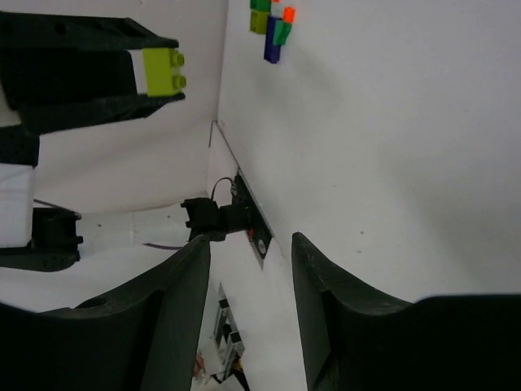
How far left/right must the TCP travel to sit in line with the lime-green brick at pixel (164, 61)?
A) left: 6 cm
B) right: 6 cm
A
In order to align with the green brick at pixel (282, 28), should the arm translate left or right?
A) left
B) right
B
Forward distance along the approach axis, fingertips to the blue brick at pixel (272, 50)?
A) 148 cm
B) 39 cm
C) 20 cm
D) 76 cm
B
